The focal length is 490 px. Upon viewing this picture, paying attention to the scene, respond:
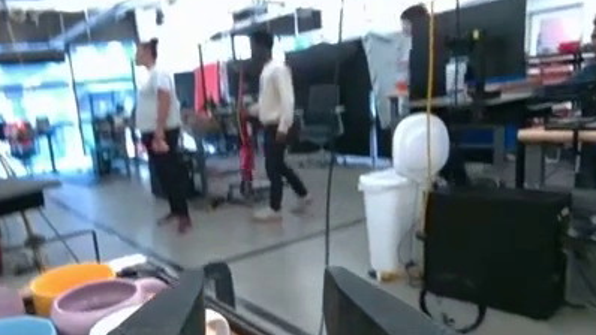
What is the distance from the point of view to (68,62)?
16.386ft

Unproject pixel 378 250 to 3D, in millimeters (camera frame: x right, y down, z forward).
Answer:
(443, 476, 2825)

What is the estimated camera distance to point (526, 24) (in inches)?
109.86

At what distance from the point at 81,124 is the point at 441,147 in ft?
13.09

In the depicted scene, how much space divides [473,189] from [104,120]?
4.10m

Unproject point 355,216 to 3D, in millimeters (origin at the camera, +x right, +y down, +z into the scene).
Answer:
(447, 397, 3995)

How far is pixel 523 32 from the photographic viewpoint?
279.5 cm

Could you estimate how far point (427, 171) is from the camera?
101.91 inches

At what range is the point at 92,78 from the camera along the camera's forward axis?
202.79 inches

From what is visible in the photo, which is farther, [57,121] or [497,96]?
[57,121]

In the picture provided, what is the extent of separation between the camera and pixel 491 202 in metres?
2.32

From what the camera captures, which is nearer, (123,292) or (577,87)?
(123,292)

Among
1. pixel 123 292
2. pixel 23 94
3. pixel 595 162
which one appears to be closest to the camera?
pixel 123 292

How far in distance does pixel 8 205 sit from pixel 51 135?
4.46 metres

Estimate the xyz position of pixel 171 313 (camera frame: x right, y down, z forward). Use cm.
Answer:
(-2.1, 2.4, 7.5)

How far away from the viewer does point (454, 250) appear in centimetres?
240.1

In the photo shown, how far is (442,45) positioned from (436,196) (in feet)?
3.27

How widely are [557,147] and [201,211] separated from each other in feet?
9.93

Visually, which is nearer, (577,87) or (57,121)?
(577,87)

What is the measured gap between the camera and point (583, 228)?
258.1 centimetres

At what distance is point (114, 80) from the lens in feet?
17.27

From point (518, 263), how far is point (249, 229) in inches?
84.70

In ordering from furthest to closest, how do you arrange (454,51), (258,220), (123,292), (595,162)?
(258,220)
(454,51)
(595,162)
(123,292)
